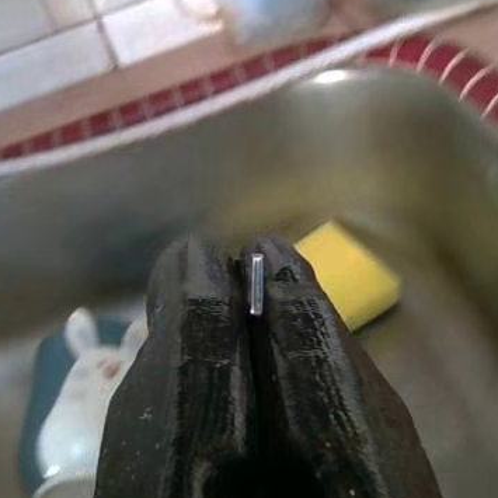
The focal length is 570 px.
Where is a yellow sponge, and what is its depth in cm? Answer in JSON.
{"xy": [344, 270], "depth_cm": 35.8}
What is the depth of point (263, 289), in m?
0.081
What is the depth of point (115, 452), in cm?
6.2
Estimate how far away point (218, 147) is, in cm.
34.0
